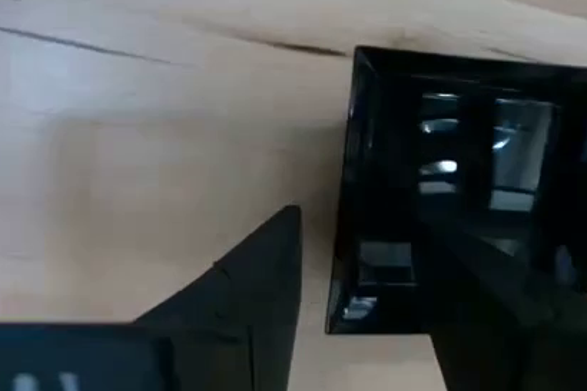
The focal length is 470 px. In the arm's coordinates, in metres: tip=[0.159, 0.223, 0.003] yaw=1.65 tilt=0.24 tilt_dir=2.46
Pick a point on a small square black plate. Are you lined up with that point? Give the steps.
Small square black plate: pixel (486, 139)
Going straight down, the gripper lands at: (365, 232)
Error right in the image ≈ 0.026 m
Error up in the image ≈ 0.023 m
Image right, in the arm's axes = (cos(yaw), sin(yaw)) = (cos(1.65), sin(1.65)) = (-0.079, 0.997)
Image up, in the arm's axes = (-sin(yaw), cos(yaw)) = (-0.997, -0.079)
Move = error right · image right + error up · image up = 0.026 · (-0.079, 0.997) + 0.023 · (-0.997, -0.079) = (-0.025, 0.024) m
Goal = tip + move = (0.159, 0.223) + (-0.025, 0.024) = (0.134, 0.247) m
Length of the move = √((-0.025)² + 0.024²) = 0.035 m
Lined up (within 0.02 m)? 0.035 ≥ 0.02, so no
